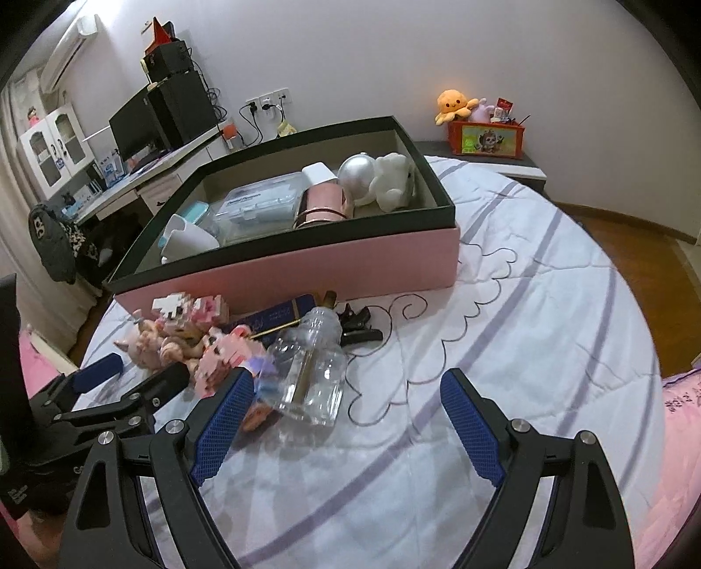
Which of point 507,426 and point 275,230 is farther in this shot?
point 275,230

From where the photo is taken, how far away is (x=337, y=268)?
0.158 metres

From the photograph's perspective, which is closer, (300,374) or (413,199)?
(300,374)

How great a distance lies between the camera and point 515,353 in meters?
0.126

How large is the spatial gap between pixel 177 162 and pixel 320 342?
3.948 feet

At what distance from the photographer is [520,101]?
809 mm

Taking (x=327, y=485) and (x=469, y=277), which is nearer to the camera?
(x=327, y=485)

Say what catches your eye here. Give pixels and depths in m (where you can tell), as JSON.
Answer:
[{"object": "dark blue box", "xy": [276, 315], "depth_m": 0.168}, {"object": "clear glass bottle", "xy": [311, 372]}, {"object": "black clip", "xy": [359, 326], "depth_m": 0.155}, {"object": "pink brick model", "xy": [224, 355], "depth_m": 0.131}, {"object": "pink pig doll", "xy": [149, 342], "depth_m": 0.148}]

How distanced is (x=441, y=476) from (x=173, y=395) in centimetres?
14.8

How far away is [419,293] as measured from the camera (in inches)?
6.62

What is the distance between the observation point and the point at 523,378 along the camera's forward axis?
0.380ft

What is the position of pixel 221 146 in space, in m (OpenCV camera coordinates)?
(-0.627, -0.777, 1.105)

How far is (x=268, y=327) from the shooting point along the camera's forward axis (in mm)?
163

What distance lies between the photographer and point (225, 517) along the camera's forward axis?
9.8cm

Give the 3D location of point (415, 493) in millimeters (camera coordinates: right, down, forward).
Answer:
(31, 87, 96)

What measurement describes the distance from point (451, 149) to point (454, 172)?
983mm

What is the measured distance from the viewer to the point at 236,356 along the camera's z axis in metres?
0.129

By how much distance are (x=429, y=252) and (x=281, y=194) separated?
0.478 ft
